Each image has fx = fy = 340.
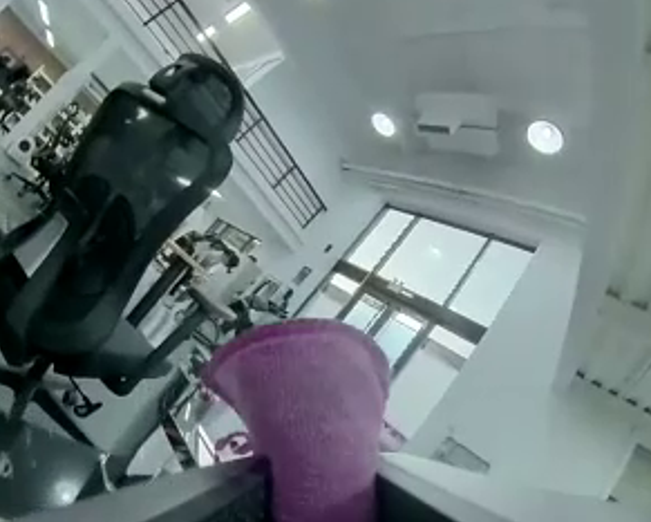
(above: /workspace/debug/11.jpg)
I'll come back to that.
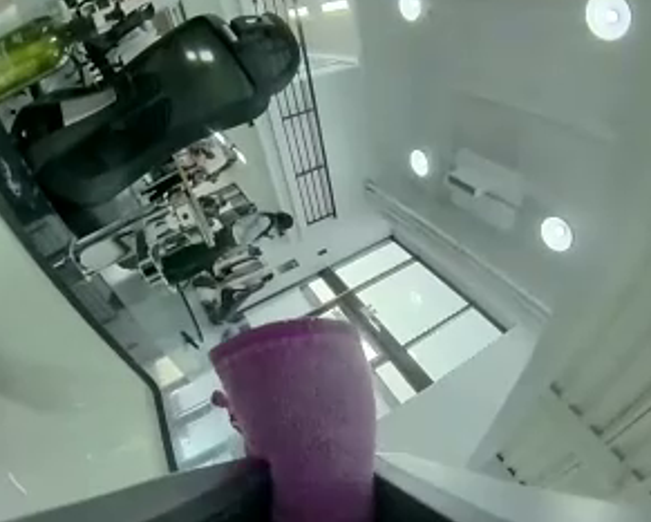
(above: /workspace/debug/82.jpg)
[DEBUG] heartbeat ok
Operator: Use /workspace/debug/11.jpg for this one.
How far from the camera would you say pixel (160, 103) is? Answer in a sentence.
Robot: That's 0.70 m.
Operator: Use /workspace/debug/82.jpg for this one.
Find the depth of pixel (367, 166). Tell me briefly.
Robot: Around 7.15 m.
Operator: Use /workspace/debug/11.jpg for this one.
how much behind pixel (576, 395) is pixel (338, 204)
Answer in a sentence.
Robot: Pixel (338, 204) is 4.05 m farther back.
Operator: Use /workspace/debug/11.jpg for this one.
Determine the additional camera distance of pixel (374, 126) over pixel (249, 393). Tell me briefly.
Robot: 6.09 m more distance.
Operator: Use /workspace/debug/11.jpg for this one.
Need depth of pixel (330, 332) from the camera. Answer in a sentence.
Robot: It's about 0.10 m away.
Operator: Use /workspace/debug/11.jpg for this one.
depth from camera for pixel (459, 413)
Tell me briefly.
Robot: Roughly 3.77 m.
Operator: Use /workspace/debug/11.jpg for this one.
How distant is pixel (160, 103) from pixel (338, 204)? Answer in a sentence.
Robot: It comes to 6.71 m.
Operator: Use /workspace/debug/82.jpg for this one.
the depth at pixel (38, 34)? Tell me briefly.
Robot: Approximately 0.24 m.
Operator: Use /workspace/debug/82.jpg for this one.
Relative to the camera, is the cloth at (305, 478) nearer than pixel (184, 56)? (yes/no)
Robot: Yes
